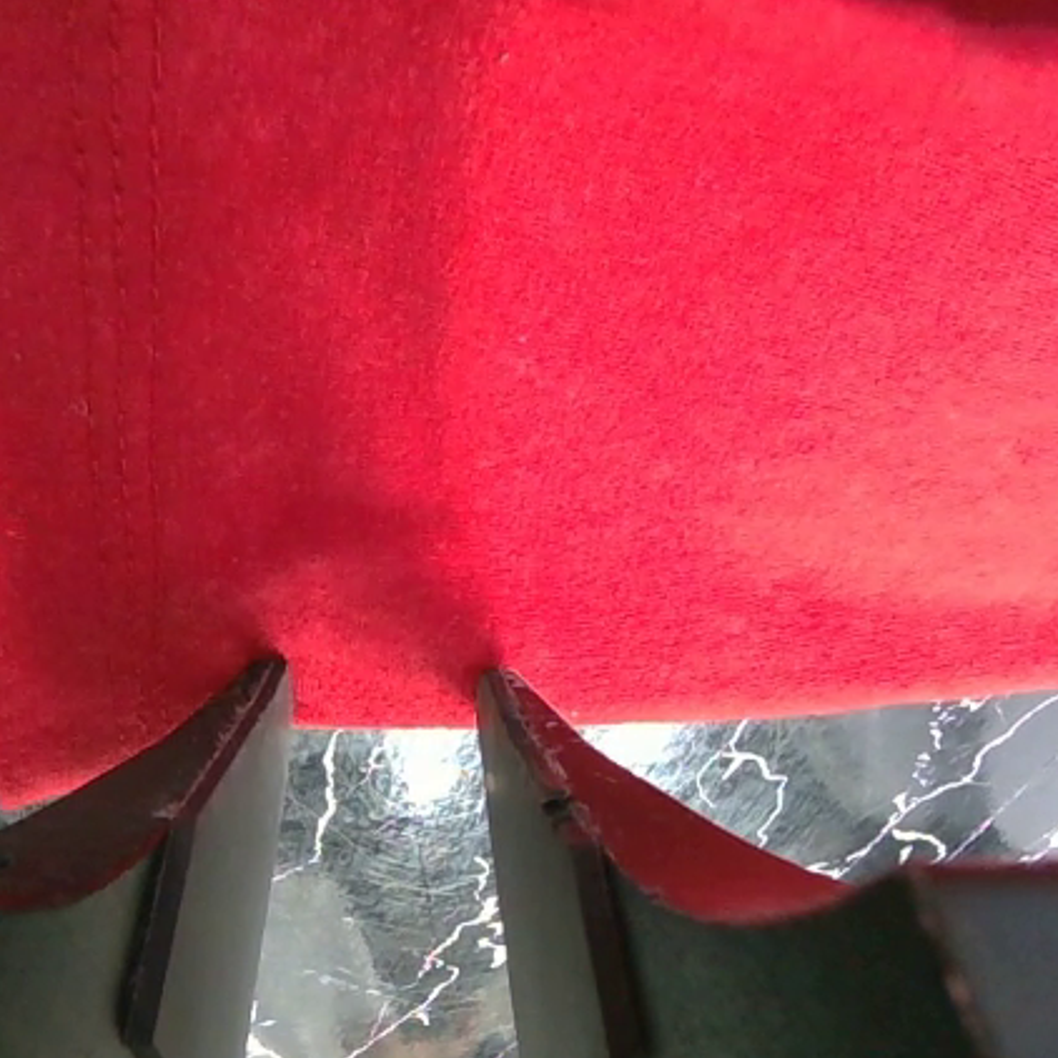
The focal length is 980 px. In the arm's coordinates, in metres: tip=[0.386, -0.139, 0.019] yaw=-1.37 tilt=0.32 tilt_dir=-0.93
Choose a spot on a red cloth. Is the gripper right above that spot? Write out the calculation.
Red cloth: pixel (665, 329)
Going straight down, the gripper lands at: (374, 670)
Gap right in the picture ≈ 0.038 m
Gap up in the picture ≈ 0.055 m
Picture right, in the arm's axes = (cos(yaw), sin(yaw)) = (cos(-1.37), sin(-1.37)) = (0.199, -0.980)
Picture up, in the arm's axes = (-sin(yaw), cos(yaw)) = (0.980, 0.199)
Move = gap right × picture right + gap up × picture up = 0.038 × (0.199, -0.980) + 0.055 × (0.980, 0.199) = (0.061, -0.026) m
Goal = tip + move = (0.386, -0.139) + (0.061, -0.026) = (0.447, -0.165) m
Distance to move = √(0.061² + (-0.026)²) = 0.066 m
Lined up (within 0.02 m)? 0.066 ≥ 0.02, so no
